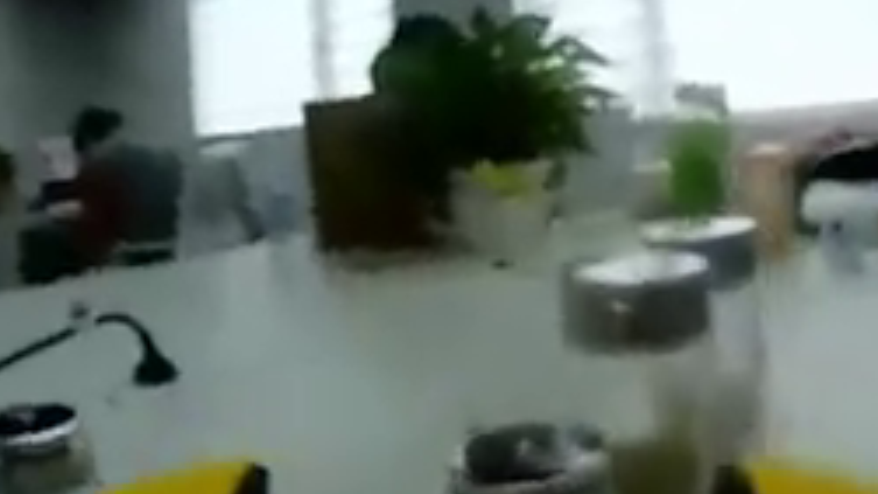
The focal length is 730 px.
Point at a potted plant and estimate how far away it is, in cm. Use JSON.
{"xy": [491, 99], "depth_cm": 107.0}
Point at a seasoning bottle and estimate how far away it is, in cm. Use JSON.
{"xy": [638, 310], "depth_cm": 23.7}
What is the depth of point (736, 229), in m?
0.312
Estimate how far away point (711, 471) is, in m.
0.249
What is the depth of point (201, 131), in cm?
423.2
